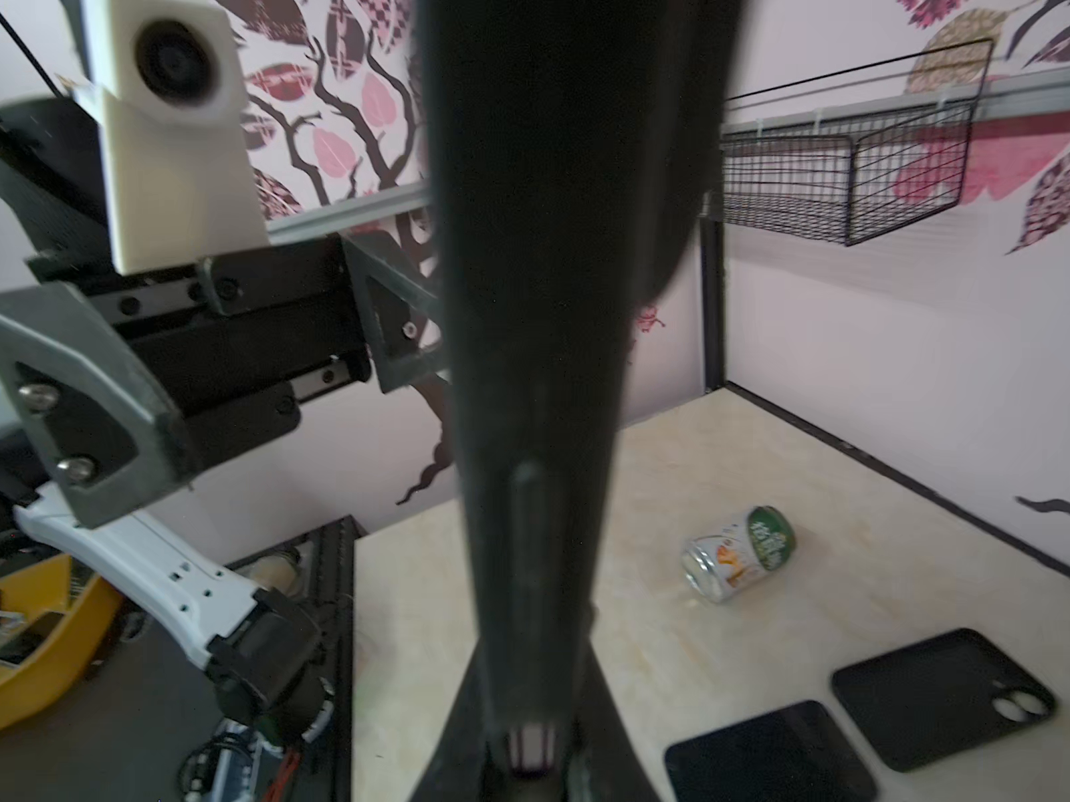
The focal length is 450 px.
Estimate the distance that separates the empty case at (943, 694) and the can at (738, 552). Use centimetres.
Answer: 17.9 cm
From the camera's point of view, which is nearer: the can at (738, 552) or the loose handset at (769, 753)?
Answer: the loose handset
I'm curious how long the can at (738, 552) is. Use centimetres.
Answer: 12.8 cm
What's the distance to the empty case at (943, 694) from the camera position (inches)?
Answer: 14.9 in
